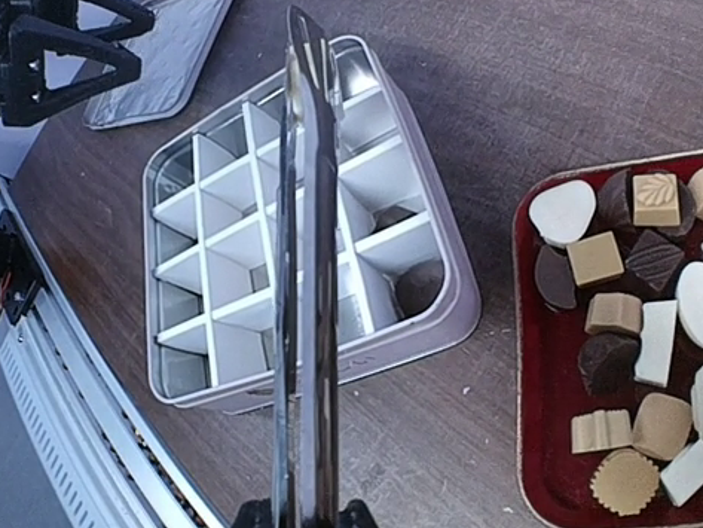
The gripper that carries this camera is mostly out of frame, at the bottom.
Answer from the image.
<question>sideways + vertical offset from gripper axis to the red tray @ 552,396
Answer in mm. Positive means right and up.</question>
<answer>116, -57</answer>
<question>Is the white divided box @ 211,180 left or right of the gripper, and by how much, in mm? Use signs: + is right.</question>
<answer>-56</answer>
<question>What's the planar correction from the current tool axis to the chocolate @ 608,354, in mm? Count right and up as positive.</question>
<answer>127, -24</answer>
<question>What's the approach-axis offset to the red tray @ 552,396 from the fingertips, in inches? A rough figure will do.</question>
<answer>4</answer>
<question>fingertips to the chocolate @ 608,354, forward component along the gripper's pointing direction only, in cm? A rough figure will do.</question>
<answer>8</answer>
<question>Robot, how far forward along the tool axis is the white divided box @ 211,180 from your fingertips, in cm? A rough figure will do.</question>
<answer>24</answer>
